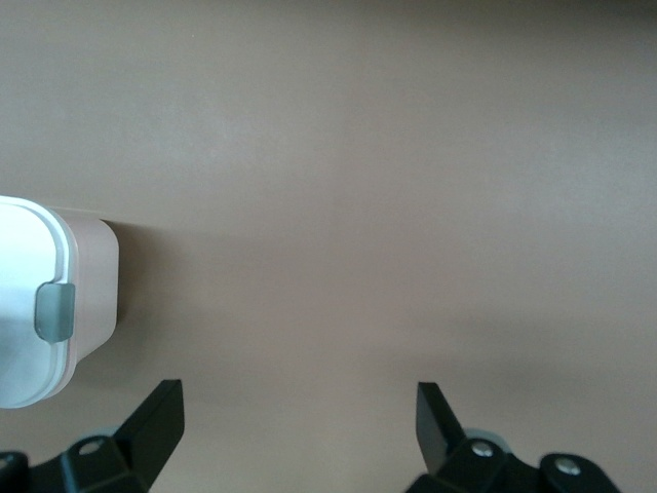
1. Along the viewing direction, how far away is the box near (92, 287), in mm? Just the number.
502
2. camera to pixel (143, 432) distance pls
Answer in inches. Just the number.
4.7
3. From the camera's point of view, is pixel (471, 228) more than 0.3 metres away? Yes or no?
Yes
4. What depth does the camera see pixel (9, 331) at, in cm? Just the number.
43.5
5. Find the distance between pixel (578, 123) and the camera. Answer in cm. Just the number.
54.4
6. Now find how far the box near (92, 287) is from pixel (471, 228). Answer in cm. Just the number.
51.3
